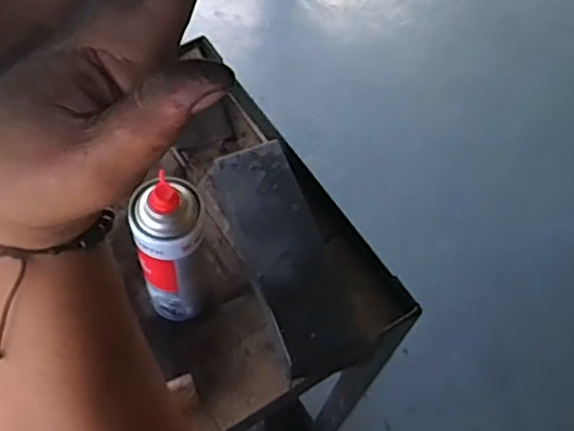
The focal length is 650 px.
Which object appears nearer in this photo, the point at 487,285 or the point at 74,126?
the point at 74,126

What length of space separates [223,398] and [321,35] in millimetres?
1575

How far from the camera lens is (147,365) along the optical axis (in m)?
0.326

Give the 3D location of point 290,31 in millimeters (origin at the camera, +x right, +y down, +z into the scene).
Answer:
(9, -579, 2063)

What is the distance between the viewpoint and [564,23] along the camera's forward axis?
2.024 metres

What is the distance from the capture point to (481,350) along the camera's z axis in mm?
1574

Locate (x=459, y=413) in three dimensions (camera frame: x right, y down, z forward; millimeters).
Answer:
(396, 456, 1508)

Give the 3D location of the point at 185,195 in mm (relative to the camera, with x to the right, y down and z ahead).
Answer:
(-89, -18, 565)

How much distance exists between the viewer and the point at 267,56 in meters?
2.002

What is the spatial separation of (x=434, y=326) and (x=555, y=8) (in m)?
1.140

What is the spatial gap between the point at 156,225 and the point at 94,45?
0.329m

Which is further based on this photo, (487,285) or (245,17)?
(245,17)

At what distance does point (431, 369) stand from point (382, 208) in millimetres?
444

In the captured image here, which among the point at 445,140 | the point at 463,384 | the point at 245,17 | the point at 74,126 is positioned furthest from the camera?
the point at 245,17

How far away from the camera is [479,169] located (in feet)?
5.872

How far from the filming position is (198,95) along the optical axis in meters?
0.196

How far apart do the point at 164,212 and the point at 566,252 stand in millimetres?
1417

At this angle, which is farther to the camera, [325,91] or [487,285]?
[325,91]

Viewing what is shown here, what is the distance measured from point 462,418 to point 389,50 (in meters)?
1.080

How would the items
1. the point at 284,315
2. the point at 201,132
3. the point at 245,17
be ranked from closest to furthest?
the point at 284,315 → the point at 201,132 → the point at 245,17

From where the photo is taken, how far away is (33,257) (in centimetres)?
25.6

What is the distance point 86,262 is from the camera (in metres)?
0.275

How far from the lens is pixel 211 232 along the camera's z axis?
30.00 inches
